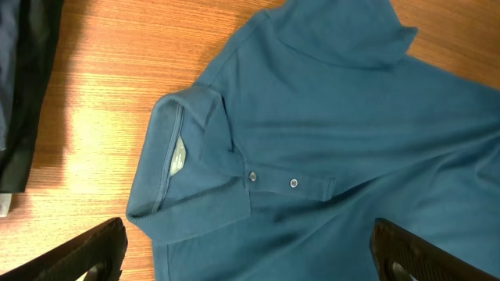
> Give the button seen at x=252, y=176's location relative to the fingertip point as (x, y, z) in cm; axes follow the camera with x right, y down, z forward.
0.4, 1.1, 23.2
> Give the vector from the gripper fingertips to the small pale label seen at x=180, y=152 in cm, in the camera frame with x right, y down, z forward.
-8.1, -2.0, 20.2
